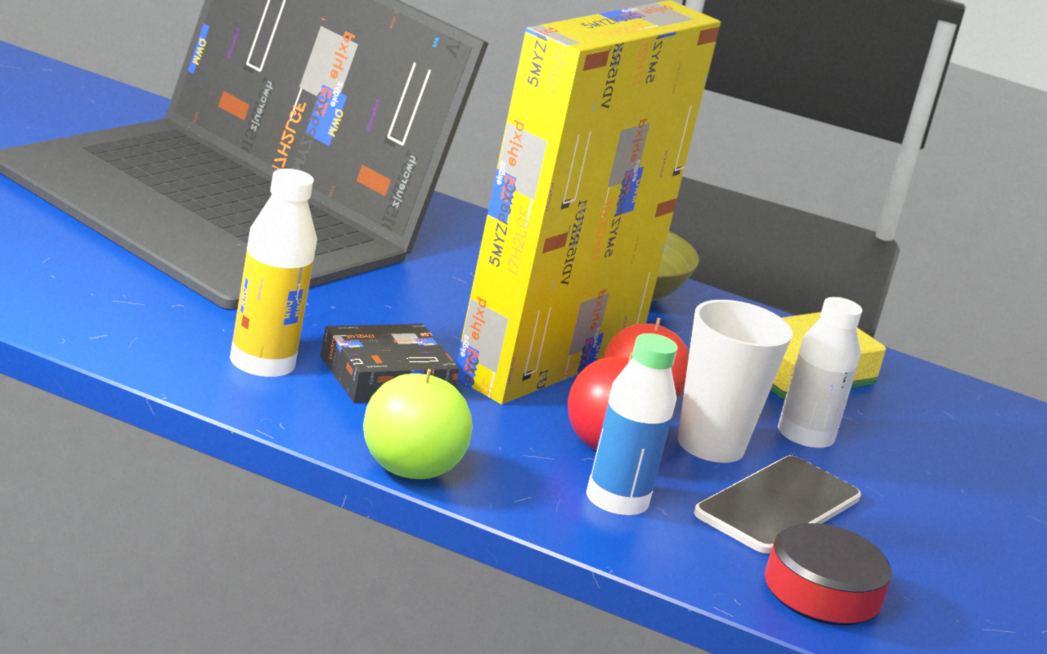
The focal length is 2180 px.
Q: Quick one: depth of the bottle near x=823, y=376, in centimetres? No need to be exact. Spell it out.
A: one hundred seventy-two centimetres
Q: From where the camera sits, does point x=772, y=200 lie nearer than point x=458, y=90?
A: no
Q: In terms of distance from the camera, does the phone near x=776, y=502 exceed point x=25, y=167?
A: no
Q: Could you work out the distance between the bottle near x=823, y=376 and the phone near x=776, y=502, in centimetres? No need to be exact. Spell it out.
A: thirteen centimetres
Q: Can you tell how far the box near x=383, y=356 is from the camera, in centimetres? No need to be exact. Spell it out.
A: one hundred sixty-eight centimetres
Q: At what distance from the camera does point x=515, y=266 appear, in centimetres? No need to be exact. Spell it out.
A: one hundred sixty-seven centimetres
